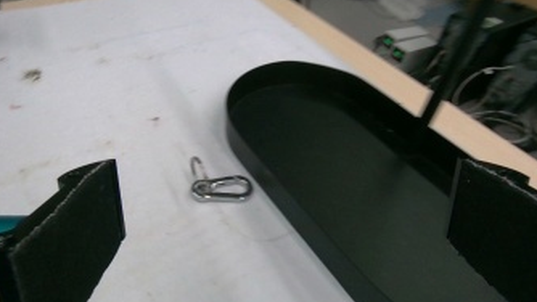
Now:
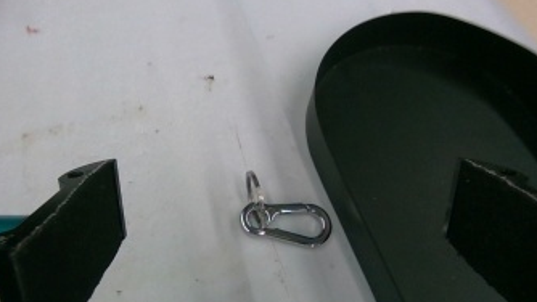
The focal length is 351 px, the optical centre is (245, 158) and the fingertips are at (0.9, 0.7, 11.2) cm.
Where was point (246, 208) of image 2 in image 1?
[194, 184]
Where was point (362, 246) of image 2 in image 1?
[277, 194]
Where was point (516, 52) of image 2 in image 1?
[348, 78]
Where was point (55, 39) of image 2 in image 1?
[34, 110]
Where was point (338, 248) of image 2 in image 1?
[260, 198]
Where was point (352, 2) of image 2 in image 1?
[244, 65]
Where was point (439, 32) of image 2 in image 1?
[300, 74]
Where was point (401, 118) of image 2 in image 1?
[288, 123]
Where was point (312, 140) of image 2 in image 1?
[232, 142]
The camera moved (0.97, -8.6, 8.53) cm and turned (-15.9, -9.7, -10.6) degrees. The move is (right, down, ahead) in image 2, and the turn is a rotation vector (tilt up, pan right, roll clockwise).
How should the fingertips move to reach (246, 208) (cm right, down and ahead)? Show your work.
Match in image 1: (194, 184)
Lens distortion: small
Corrected for the turn = (194, 184) rotated by (15.9, 9.7, 10.6) degrees = (259, 82)
Parallax in y = 82 - 208 = -126 px
Pixels from centre = 82 - 158 = -76 px
Depth = (focal length * move down - pixels from centre * move ahead) / parallax = (351 * (-8.6) - (-76) * 8.53) / (-126) = (-3018.6 - (-648.28)) / (-126) = -2370.32 / (-126) = 18.8 cm
Right of the camera = (x - centre x) * depth / focal length = (246 - 245) * 18.8 / 351 = 0.1 cm
Down from the camera = (y - centre y) * depth / focal length = (208 - 158) * 18.8 / 351 = 2.7 cm
Offset = (right, down, depth) - fingertips = (0.1, 2.7, 18.8) - (0.9, 0.7, 11.2) = (-0.8, 2.0, 7.6) cm
Would closing now pinch that exact spot? no
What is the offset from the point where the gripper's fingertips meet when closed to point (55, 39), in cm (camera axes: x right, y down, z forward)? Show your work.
Match in image 1: (34, 110)
Lens distortion: small
Corrected for the turn = (34, 110) rotated by (15.9, 9.7, 10.6) degrees = (114, -21)
Parallax in y = -21 - 39 = -60 px
Pixels from centre = -21 - 158 = -179 px
Depth = (focal length * move down - pixels from centre * move ahead) / parallax = (351 * (-8.6) - (-179) * 8.53) / (-60) = (-3018.6 - (-1526.87)) / (-60) = -1491.73 / (-60) = 24.9 cm
Right of the camera: about -13.7 cm
Down from the camera: about -8.5 cm
Offset = (right, down, depth) - fingertips = (-13.7, -8.5, 24.9) - (0.9, 0.7, 11.2) = (-14.6, -9.2, 13.7) cm
Would closing now pinch that exact spot? no
